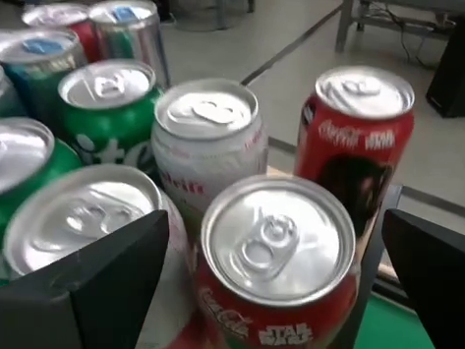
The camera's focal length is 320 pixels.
Should a rope on the green can at [4, 157] be pulled leftwards to centre it in the frame?

no

When the red strawberry soda can at [59, 15] is pulled away from the red cola can at [356, 118], which side of the red strawberry soda can at [59, 15] goes first, left or right?

left

Which way should the green can at [4, 157] slide to reach the nearer side edge of the photo, left or right?

left

Consider two claims. First: the red strawberry soda can at [59, 15] is farther from the lens than the red cola can at [356, 118]. Second: the red cola can at [356, 118] is farther from the lens than the red strawberry soda can at [59, 15]. Which one is correct, the second claim or the first claim?

the first claim

To give the red strawberry soda can at [59, 15] more sideways clearance from the red cola can at [356, 118], which way should the red strawberry soda can at [59, 15] be slid in the image, right or left?

left

If the two objects were slid sideways until they lined up along the camera's line of sight, which would block the other from view, the red cola can at [356, 118] or the red strawberry soda can at [59, 15]?

the red cola can

